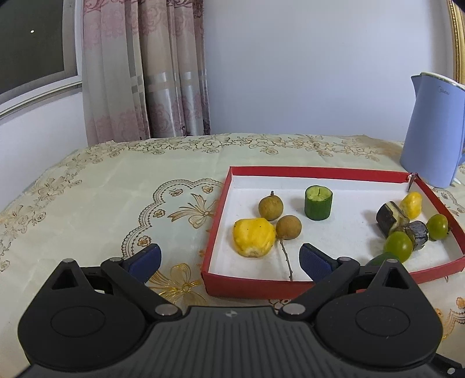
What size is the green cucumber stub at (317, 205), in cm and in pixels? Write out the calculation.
Physical size ≈ 4.2 cm
Opposite edges: (317, 220), (319, 185)
Size in the image = sqrt((319 - 317)^2 + (220 - 185)^2) = 35 px
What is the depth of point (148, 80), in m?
0.73
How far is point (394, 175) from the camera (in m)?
0.29
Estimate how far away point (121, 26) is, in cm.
53.3
